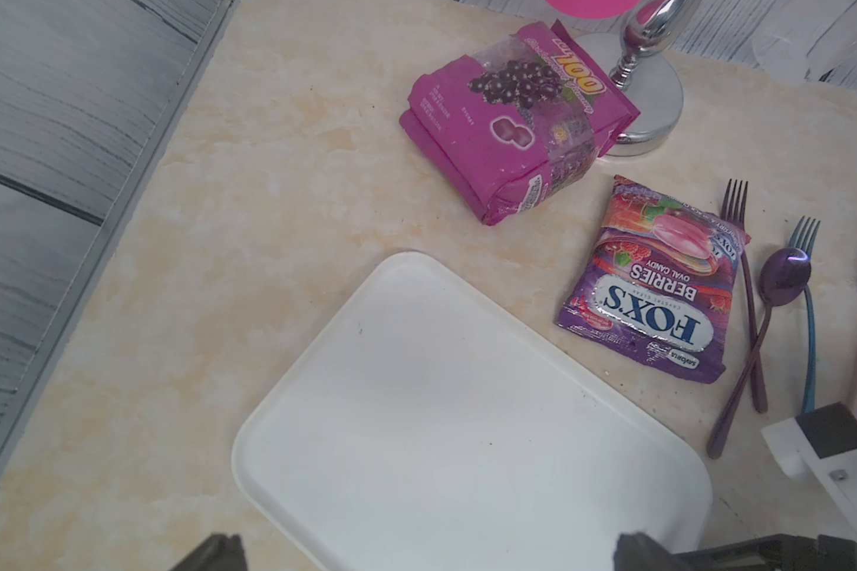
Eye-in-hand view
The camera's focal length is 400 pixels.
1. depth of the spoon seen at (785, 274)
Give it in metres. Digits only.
0.34
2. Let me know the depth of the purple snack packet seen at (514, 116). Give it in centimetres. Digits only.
32
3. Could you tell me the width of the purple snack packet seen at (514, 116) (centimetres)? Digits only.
17
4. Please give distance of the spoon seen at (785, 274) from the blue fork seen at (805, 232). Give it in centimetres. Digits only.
8
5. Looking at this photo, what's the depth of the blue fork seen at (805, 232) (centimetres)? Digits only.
38
